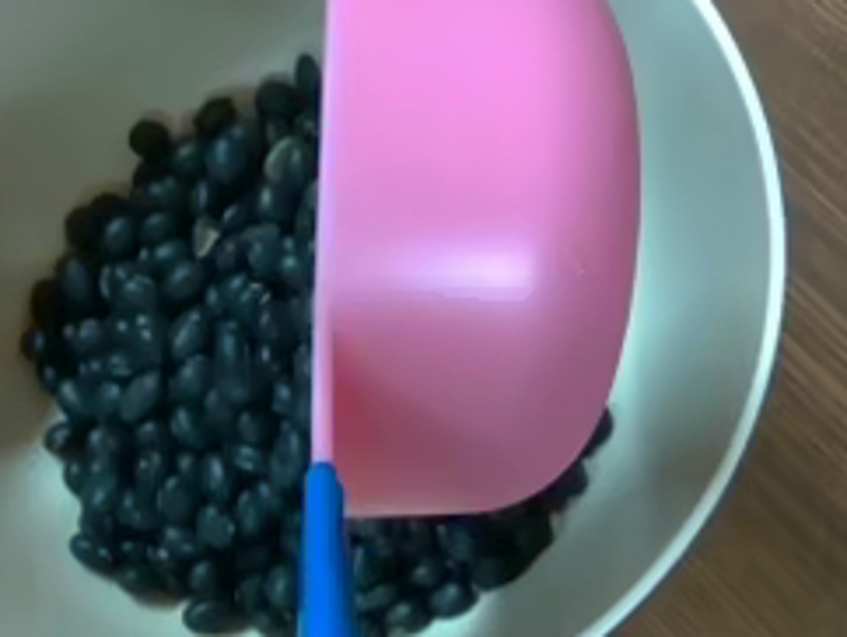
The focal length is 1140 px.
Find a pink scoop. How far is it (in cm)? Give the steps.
Position in the image: (477, 159)
Edges: (318, 210), (637, 221)
Size in pixels = √((637 − 318)² + (221 − 210)²) = 319 px
Actual size ≈ 3.6 cm
Depth = focal length × actual size ÷ size in pixels = 1140 × 3.6 ÷ 319 = 12.9 cm
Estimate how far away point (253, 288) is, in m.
0.229
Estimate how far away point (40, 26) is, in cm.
22.5
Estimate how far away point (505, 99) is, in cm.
12.5
